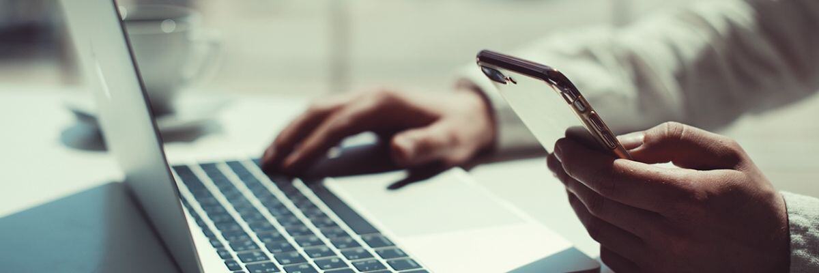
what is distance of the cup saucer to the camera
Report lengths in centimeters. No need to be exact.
99 cm
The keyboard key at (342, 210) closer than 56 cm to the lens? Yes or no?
no
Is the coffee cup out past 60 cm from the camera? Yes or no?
yes
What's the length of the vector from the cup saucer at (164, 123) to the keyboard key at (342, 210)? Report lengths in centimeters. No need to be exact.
27 cm
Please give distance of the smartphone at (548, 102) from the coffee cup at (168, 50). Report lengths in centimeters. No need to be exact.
45 cm
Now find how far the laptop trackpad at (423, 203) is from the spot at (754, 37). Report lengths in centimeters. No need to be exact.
37 cm
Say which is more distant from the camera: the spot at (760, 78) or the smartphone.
the spot at (760, 78)
